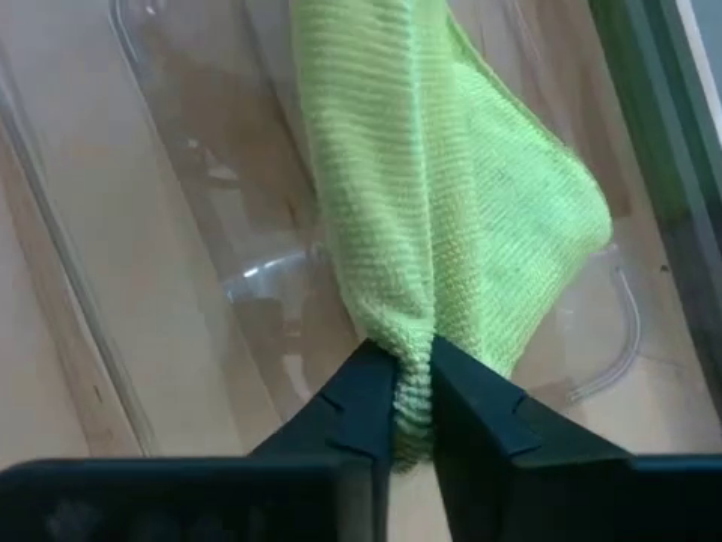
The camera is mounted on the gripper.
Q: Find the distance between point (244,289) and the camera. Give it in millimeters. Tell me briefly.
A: From where the picture was taken, point (244,289) is about 185 millimetres away.
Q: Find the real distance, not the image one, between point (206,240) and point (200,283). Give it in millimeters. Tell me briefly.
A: From point (206,240) to point (200,283) it is 17 millimetres.
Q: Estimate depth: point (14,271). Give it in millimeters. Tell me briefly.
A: Point (14,271) has a depth from the camera of 181 millimetres.
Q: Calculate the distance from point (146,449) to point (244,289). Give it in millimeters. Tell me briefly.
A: Going straight from point (146,449) to point (244,289) covers 70 millimetres.
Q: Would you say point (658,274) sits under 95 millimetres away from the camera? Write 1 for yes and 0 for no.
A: 0
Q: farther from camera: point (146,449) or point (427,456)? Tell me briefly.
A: Of point (146,449) and point (427,456), the more distant from the viewpoint is point (146,449).
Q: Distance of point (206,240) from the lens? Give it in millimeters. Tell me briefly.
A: Point (206,240) sits 185 millimetres from the camera.
